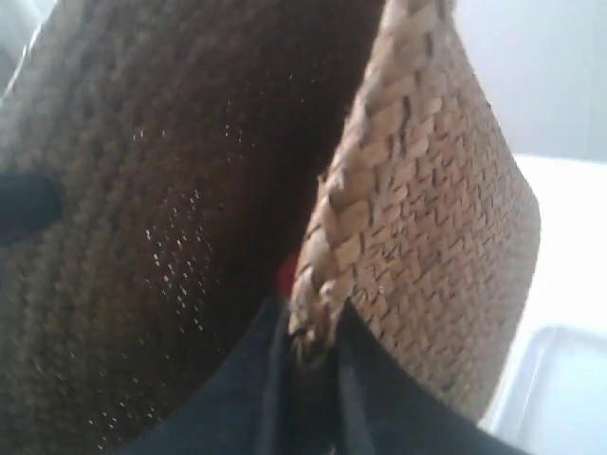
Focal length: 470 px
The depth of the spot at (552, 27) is 62 cm.
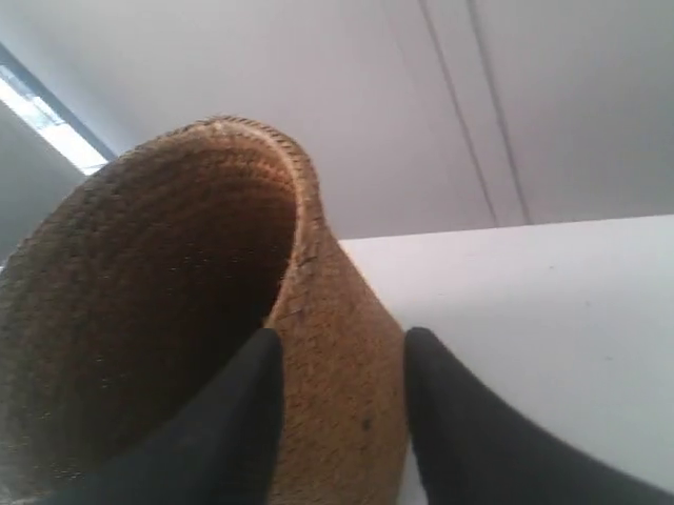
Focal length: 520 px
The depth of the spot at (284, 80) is 95 cm.
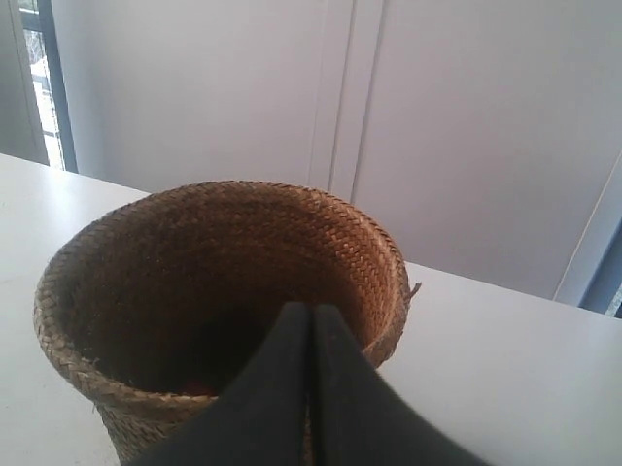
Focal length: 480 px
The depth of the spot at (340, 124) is 125 cm.
